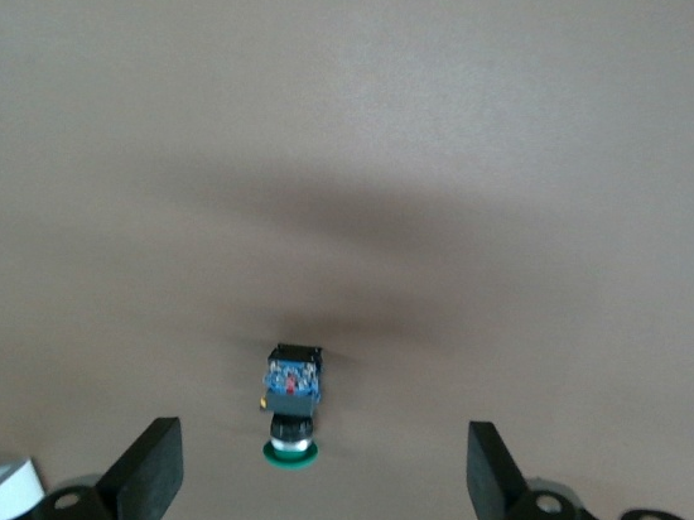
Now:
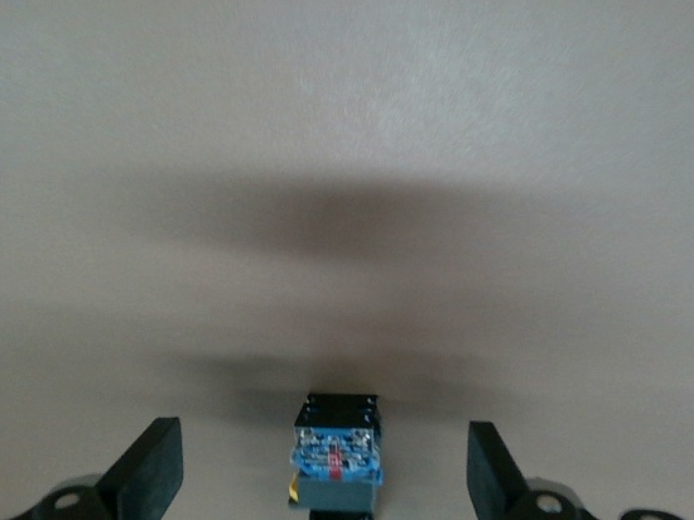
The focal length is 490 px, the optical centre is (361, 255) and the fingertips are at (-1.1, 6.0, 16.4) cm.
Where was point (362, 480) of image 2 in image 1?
[306, 396]
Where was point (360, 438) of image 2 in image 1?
[307, 370]
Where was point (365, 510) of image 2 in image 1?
[306, 416]
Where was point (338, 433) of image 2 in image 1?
[294, 365]
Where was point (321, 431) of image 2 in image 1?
[283, 363]
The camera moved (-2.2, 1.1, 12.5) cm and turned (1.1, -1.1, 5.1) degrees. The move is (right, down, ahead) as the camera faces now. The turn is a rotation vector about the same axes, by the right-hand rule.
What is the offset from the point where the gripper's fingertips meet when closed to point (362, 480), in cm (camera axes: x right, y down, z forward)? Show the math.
In image 1: (306, 396)
Lens distortion: small
With the camera's turn undone = (306, 396) rotated by (-1.1, 1.1, -5.1) degrees = (328, 410)
Shift in y = 410 − 480 = -70 px
Pixels from centre = 410 − 255 = 155 px
Depth = (focal length × move down − pixels from centre × move ahead) / shift = (490 × 1.1 − 155 × 12.5) / (-70) = (539 − 1937.5) / (-70) = -1398.5 / (-70) = 20.0 cm
Right of the camera = (x − centre x) × depth / focal length = (362 − 361) × 20.0 / 490 = 0.0 cm
Down from the camera = (y − centre y) × depth / focal length = (480 − 255) × 20.0 / 490 = 9.2 cm
Offset = (right, down, depth) − fingertips = (0.0, 9.2, 20.0) − (-1.1, 6.0, 16.4) = (1.1, 3.2, 3.6) cm
Would closing now pinch that exact spot? no
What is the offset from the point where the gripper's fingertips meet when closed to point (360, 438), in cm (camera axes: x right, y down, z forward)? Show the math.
In image 1: (307, 370)
Lens distortion: small
With the camera's turn undone = (307, 370) rotated by (-1.1, 1.1, -5.1) degrees = (327, 384)
Shift in y = 384 − 438 = -54 px
Pixels from centre = 384 − 255 = 129 px
Depth = (focal length × move down − pixels from centre × move ahead) / shift = (490 × 1.1 − 129 × 12.5) / (-54) = (539 − 1612.5) / (-54) = -1073.5 / (-54) = 19.9 cm
Right of the camera = (x − centre x) × depth / focal length = (360 − 361) × 19.9 / 490 = 0.0 cm
Down from the camera = (y − centre y) × depth / focal length = (438 − 255) × 19.9 / 490 = 7.4 cm
Offset = (right, down, depth) − fingertips = (0.0, 7.4, 19.9) − (-1.1, 6.0, 16.4) = (1.1, 1.4, 3.5) cm
Would closing now pinch that exact spot? no
